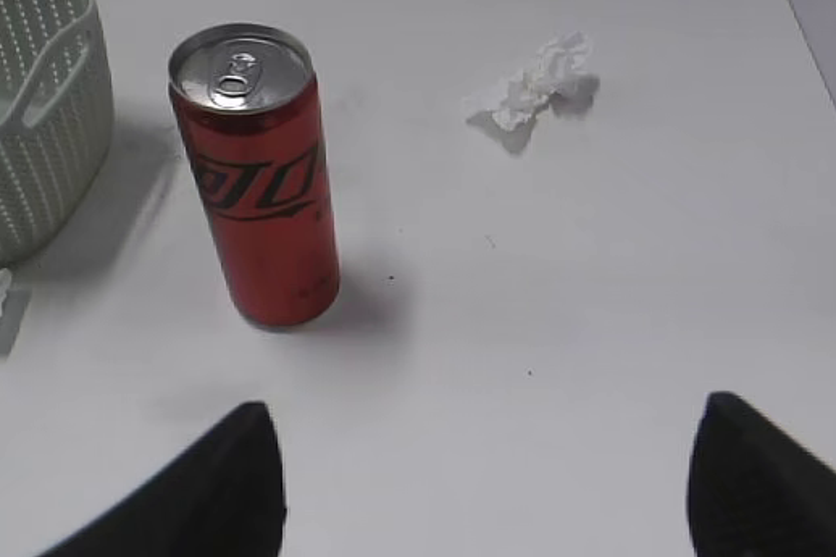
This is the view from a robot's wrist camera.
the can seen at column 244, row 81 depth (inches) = 11.6
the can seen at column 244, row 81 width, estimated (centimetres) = 5.3
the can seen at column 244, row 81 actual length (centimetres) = 14.0
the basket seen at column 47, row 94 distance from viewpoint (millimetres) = 388
